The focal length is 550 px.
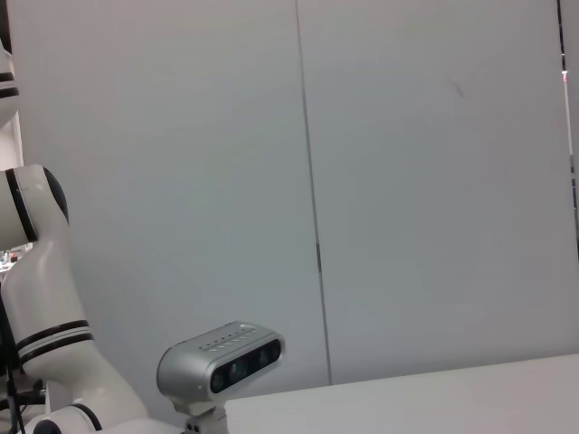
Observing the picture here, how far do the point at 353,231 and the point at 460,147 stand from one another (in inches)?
8.55

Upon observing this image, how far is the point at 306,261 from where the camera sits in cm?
88.0

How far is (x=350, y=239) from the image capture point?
2.899 feet

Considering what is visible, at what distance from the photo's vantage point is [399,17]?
86.2cm

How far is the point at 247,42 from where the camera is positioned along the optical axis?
33.38 inches

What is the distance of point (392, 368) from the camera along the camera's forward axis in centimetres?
90.2

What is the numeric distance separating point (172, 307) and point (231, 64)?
391 mm

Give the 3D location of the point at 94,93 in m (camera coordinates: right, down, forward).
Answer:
(-0.304, -0.189, 0.834)

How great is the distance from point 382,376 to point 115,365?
0.426 meters

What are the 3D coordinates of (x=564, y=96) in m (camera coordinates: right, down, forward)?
(0.433, -0.196, 0.889)

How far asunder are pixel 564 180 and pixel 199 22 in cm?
63.2

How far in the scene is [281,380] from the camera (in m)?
0.887

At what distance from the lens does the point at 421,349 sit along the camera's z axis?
90.4 cm

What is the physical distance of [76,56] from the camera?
828mm

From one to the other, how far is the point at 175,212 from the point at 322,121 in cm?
27.3

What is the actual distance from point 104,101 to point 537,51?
0.680 meters

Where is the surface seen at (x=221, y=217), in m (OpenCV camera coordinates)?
(-0.118, -0.001, 0.864)

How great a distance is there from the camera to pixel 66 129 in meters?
0.834
